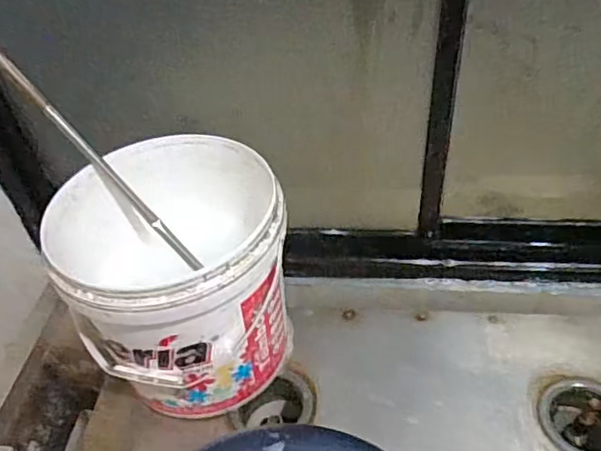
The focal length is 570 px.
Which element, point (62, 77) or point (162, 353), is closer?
point (162, 353)

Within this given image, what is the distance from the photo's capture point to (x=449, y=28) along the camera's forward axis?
2.292ft

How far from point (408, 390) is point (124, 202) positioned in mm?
509

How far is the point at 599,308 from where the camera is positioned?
95.5 centimetres

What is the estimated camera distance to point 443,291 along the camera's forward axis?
0.965 m

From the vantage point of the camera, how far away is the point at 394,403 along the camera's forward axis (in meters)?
0.833

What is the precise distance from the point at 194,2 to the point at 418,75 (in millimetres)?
316

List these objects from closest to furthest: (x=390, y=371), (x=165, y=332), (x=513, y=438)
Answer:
(x=165, y=332) → (x=513, y=438) → (x=390, y=371)

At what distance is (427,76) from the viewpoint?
2.429 ft

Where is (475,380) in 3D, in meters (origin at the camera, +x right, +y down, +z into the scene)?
(0.256, 0.227, 0.832)

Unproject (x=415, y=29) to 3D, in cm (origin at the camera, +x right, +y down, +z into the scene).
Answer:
(14.1, -24.1, 69.9)

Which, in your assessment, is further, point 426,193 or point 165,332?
point 426,193

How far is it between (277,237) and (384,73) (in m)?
0.260

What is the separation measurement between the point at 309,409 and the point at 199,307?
0.279m

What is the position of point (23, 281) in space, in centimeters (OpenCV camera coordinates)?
(-56.3, 11.4, 114.9)

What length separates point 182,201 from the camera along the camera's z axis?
0.863m

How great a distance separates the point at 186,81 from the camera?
81.5 cm

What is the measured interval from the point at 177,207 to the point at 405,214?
366 millimetres

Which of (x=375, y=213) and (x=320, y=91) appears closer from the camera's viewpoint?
(x=320, y=91)

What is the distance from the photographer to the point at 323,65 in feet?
2.518

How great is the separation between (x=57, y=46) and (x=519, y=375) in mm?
809

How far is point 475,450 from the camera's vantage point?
782 mm

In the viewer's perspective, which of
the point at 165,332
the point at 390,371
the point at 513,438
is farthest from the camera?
the point at 390,371
